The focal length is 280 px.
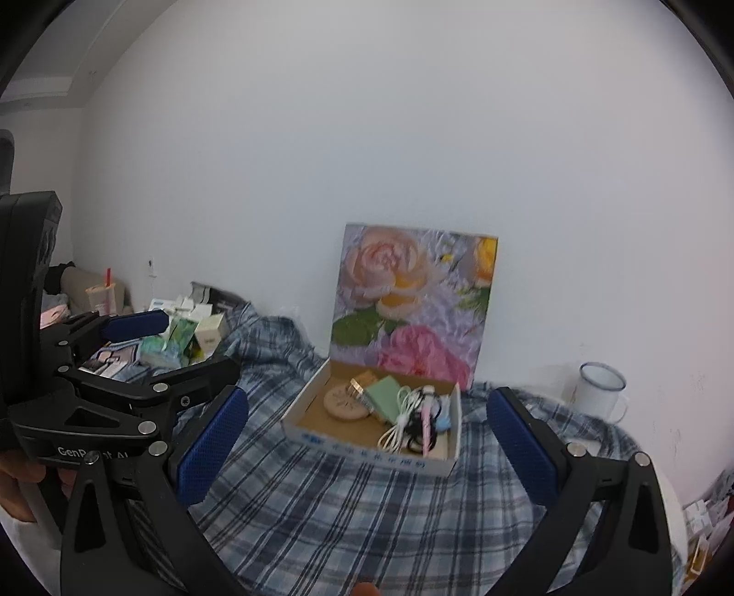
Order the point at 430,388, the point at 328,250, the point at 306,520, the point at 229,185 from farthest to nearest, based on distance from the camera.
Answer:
the point at 229,185 > the point at 328,250 > the point at 430,388 > the point at 306,520

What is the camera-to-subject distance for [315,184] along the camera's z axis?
1.833ft

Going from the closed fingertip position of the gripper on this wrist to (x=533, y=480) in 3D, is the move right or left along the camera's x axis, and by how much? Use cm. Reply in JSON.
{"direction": "right", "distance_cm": 4.9}

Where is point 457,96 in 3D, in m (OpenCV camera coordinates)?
(0.175, -0.407, 0.414)

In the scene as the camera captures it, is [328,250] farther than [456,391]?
Yes

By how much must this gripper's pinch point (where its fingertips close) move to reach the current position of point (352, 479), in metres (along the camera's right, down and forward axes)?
(-0.019, 0.178, 0.172)

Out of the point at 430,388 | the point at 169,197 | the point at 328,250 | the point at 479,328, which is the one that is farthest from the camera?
the point at 169,197

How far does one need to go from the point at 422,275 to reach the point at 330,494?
38.0 centimetres

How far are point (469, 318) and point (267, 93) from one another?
715 millimetres

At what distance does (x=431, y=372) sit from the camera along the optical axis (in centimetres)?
49.2

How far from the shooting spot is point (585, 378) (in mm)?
364

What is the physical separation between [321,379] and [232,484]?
0.791 ft

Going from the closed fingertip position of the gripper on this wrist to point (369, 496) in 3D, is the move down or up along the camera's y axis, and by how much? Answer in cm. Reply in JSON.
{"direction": "down", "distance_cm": 18.7}

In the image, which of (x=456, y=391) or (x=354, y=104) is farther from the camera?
(x=354, y=104)

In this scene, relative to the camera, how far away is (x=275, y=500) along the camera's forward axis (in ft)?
0.836

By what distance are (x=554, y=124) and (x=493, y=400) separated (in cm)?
55.9

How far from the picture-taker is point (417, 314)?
0.500 m

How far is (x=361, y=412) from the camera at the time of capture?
0.409 meters

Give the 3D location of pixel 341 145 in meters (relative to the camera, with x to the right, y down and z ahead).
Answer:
(-0.055, -0.336, 0.519)

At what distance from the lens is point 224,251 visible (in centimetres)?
69.2

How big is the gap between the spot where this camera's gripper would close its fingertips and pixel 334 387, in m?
0.374

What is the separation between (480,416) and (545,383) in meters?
0.216

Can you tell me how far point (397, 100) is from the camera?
45.5cm

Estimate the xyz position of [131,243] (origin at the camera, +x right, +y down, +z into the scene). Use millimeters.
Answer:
(-1036, -276, 895)

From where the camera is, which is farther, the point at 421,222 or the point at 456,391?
the point at 421,222

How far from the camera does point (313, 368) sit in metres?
0.528

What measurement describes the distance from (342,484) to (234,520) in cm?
13.9
